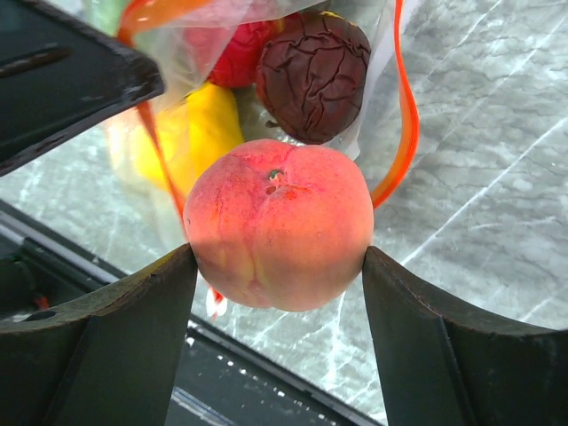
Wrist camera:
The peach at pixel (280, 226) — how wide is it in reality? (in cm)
Best guess: 7.3 centimeters.
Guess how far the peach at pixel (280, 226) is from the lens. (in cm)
Estimated at 12.2 centimeters.
